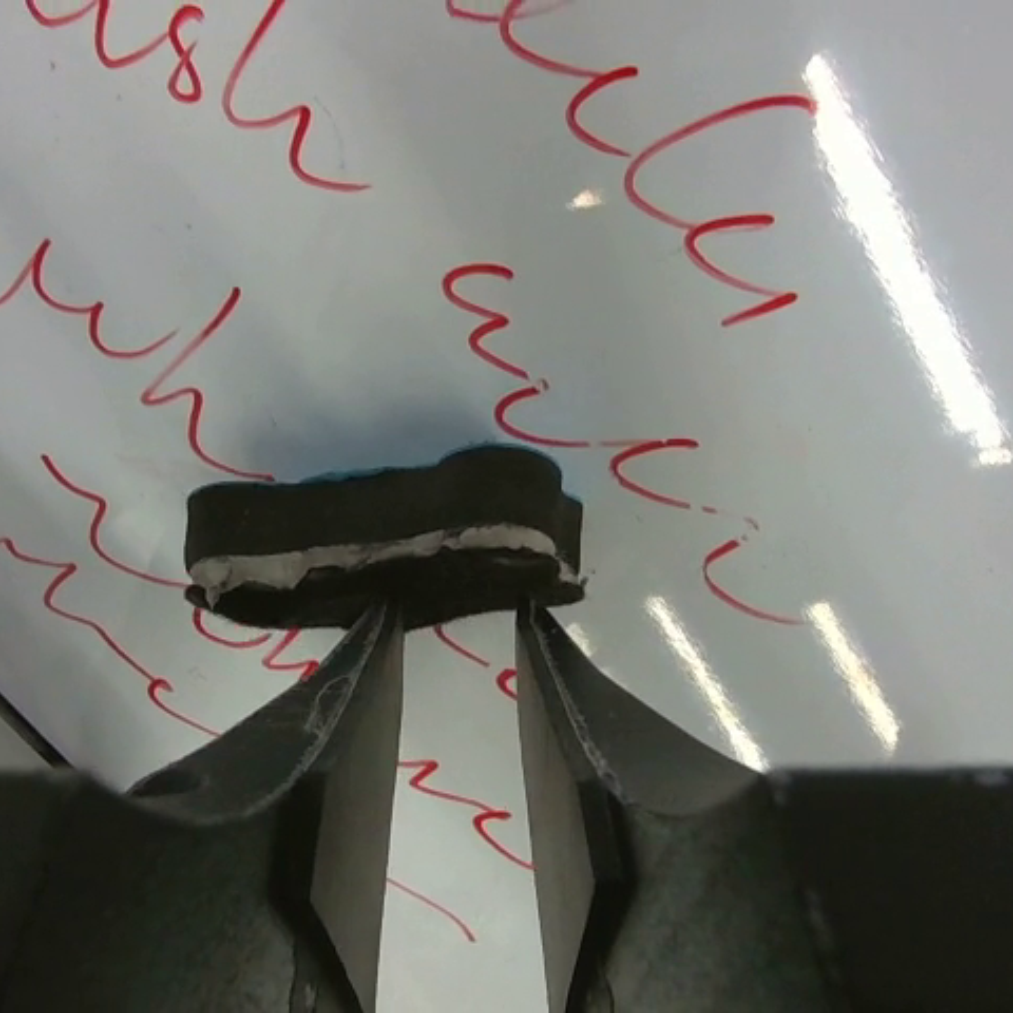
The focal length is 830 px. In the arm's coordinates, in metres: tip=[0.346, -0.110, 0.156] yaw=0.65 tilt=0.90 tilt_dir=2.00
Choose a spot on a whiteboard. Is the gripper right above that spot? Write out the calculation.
Whiteboard: pixel (788, 264)
Where the gripper would land: (439, 614)
Offset right in the picture ≈ 0.051 m
Offset up in the picture ≈ 0.060 m
Picture right, in the arm's axes = (cos(yaw), sin(yaw)) = (cos(0.65), sin(0.65)) = (0.796, 0.605)
Picture up, in the arm's axes = (-sin(yaw), cos(yaw)) = (-0.605, 0.796)
Move = offset right * picture right + offset up * picture up = 0.051 * (0.796, 0.605) + 0.060 * (-0.605, 0.796) = (0.004, 0.079) m
Target = tip + move = (0.346, -0.110) + (0.004, 0.079) = (0.350, -0.031) m
Length of the move = sqrt(0.004^2 + 0.079^2) = 0.079 m
Lined up (within 0.02 m)? 0.079 >= 0.02, so no
